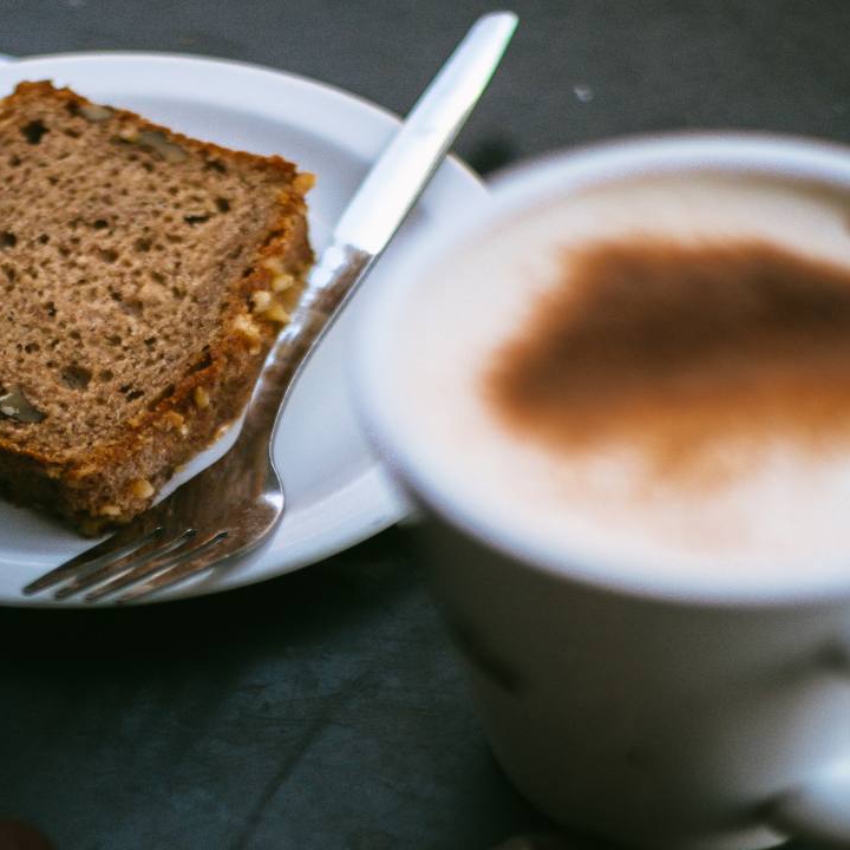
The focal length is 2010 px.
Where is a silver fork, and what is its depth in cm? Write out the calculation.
Position in the image: (247, 466)
Opposite edges: (133, 597), (509, 12)
Size in pixels = √((509 − 133)² + (597 − 12)²) = 695 px
Actual size ≈ 13.9 cm
Depth = focal length × actual size / size in pixels = 2010 × 13.9 / 695 = 40.2 cm
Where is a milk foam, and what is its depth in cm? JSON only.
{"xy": [776, 478], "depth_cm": 28.6}
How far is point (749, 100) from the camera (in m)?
0.484
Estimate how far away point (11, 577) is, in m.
0.374
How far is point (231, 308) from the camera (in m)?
0.431
